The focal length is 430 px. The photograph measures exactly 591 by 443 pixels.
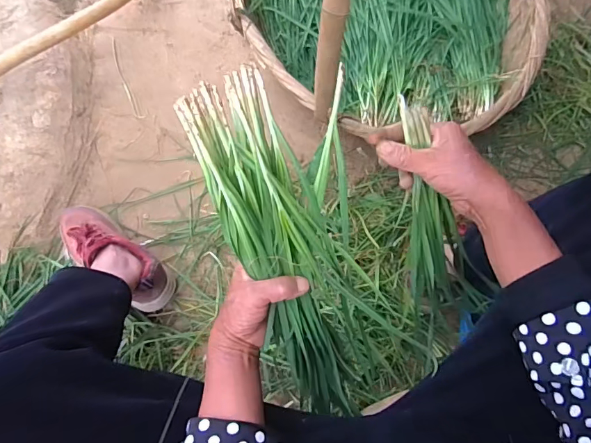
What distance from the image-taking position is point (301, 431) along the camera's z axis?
1.495ft

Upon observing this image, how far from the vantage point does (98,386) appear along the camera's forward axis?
0.471 metres

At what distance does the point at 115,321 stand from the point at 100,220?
11.10 inches

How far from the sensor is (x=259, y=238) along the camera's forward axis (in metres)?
0.413

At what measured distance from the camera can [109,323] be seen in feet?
1.879

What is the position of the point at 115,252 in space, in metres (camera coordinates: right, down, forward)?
(-0.313, 0.054, 0.741)

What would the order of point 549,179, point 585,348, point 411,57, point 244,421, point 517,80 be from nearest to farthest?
1. point 585,348
2. point 244,421
3. point 517,80
4. point 411,57
5. point 549,179

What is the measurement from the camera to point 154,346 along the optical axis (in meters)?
0.785

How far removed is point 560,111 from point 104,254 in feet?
3.339

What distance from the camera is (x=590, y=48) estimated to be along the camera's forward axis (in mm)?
1038

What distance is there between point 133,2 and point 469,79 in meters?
0.800

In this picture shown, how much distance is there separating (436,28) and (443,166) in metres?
0.634

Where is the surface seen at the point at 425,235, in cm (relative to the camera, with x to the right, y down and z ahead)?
(14.6, 1.6, 47.9)

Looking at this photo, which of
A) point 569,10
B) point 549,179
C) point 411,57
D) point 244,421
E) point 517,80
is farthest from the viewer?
point 569,10

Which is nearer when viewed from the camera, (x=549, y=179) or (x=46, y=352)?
(x=46, y=352)

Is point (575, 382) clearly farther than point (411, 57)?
No

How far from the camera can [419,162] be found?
413 mm

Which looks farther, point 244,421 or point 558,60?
point 558,60

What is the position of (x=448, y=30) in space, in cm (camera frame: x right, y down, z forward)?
(31.9, -39.9, 89.2)

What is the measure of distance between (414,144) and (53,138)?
2.568 ft

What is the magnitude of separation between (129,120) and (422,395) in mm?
794

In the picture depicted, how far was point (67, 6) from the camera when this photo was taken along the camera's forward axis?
1.039 m

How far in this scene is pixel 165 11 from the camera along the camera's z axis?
1037mm
